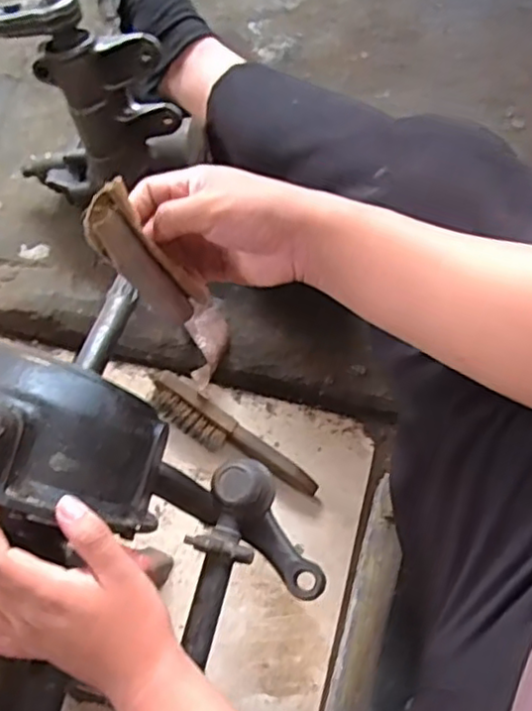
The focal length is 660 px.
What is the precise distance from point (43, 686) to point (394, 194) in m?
0.499

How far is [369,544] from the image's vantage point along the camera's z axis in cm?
76.1

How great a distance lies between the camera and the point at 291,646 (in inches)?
29.86

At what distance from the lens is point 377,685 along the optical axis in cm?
55.4

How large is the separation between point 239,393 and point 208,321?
98 mm

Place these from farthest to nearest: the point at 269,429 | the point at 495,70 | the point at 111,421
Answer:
the point at 495,70
the point at 269,429
the point at 111,421

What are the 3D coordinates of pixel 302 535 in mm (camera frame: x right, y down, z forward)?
(44, 218, 786)

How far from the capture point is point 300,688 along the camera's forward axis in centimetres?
74.1

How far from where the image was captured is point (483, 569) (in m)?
0.484

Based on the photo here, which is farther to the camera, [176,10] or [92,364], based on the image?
[176,10]

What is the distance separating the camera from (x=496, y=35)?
3.204 ft

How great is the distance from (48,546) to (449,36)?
0.866 meters

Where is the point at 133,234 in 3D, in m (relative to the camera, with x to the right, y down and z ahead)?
(-0.095, -0.085, 0.474)

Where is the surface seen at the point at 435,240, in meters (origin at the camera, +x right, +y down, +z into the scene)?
(0.117, -0.079, 0.473)

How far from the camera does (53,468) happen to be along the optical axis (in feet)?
1.447

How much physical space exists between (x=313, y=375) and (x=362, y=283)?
353 millimetres

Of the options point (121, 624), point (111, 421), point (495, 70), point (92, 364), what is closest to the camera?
point (121, 624)

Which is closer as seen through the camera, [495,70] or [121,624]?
[121,624]

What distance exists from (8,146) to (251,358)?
44.5cm

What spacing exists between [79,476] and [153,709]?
15.9 cm

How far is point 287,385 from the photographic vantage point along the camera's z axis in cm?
83.1

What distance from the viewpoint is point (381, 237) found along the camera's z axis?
0.474 meters
